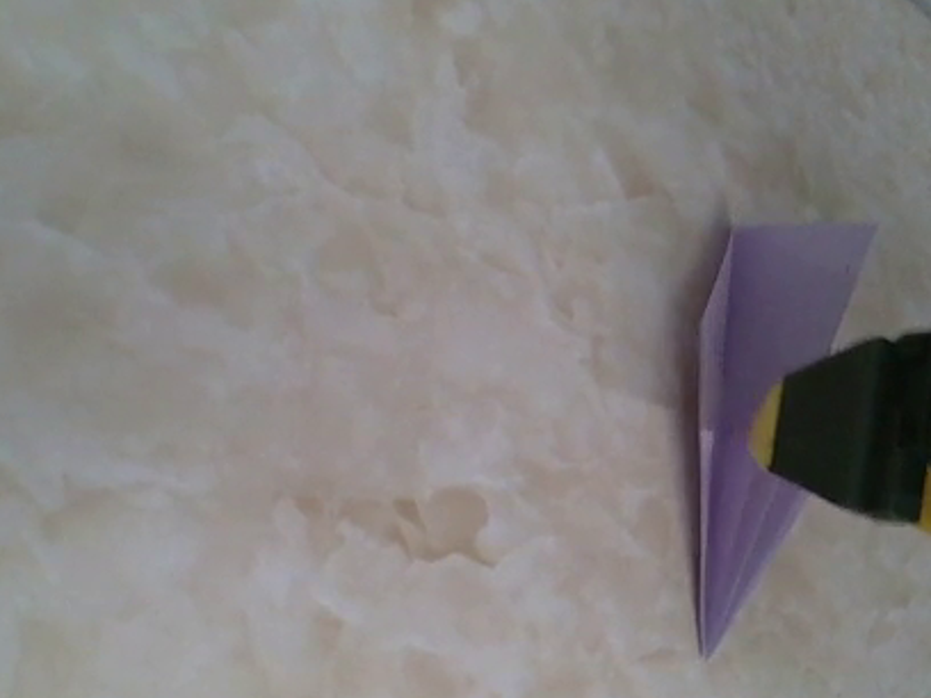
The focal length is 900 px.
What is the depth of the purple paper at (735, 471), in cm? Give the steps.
Physical size ≈ 18.1 cm
Endpoints: (698, 611), (801, 227)
Size in pixels = √((801 − 698)² + (611 − 227)²) = 398 px
Distance from the camera = focal length × physical size / size in pixels = 900 × 18.1 / 398 = 40.9 cm
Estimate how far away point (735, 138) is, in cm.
45.7
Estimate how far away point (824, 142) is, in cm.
50.7
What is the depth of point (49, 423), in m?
0.241
